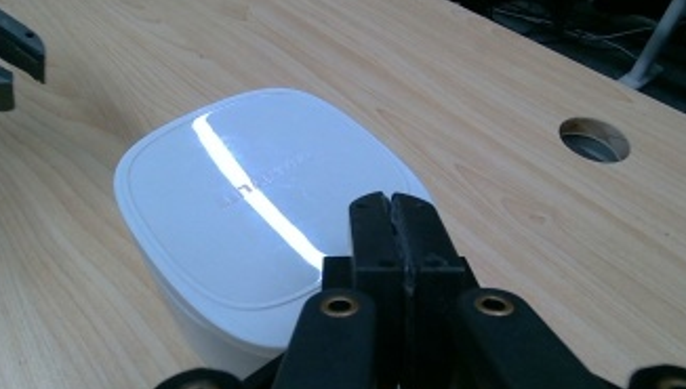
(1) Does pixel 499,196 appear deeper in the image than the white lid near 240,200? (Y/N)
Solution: Y
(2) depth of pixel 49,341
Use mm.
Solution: The camera is 216 mm from pixel 49,341.
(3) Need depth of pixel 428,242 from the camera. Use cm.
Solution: I'd estimate 8.6 cm.
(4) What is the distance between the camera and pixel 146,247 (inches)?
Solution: Somewhere near 4.4 in.
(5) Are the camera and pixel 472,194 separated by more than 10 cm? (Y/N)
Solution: Y
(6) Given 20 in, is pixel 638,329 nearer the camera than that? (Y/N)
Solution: Y
